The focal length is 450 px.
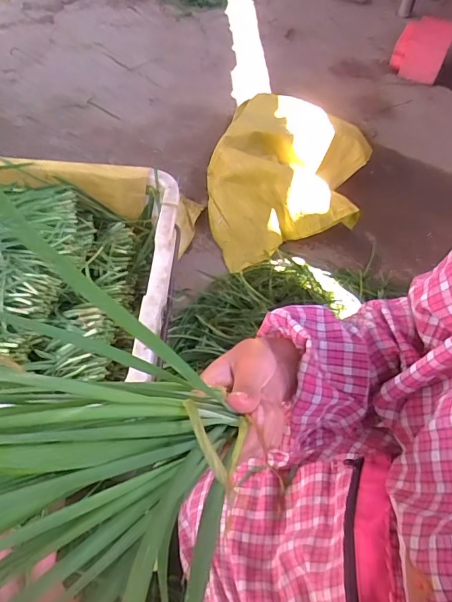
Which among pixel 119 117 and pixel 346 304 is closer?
pixel 346 304

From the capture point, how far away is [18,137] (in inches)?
56.04

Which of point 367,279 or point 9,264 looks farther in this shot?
point 367,279

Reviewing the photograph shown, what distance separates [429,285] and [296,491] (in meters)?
0.22

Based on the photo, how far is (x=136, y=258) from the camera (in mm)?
788

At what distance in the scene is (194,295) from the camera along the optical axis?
1068mm

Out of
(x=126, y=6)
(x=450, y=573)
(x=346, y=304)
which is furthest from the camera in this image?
(x=126, y=6)

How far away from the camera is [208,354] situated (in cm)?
88.7

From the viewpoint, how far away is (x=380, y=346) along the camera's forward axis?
0.37 m

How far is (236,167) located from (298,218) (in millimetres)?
209

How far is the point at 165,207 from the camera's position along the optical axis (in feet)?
2.37

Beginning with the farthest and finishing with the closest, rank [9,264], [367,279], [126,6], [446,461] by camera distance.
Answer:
[126,6]
[367,279]
[9,264]
[446,461]

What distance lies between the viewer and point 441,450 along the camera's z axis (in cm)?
28.7

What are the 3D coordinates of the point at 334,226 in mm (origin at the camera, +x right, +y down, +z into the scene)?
(287, -199, 1185)

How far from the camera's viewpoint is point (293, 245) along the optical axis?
1.18m

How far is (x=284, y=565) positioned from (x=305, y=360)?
18.2 centimetres

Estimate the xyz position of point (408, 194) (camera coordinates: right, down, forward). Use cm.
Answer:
(54.9, -32.2, 134.1)

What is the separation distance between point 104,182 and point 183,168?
0.64 meters

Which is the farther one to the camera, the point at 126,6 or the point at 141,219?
the point at 126,6

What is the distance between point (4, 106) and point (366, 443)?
1.59 m

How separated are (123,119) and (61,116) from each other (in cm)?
21.5

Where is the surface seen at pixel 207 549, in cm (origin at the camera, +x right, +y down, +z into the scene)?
(-0.7, 9.4, 17.2)

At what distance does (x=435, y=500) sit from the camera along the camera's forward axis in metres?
0.28
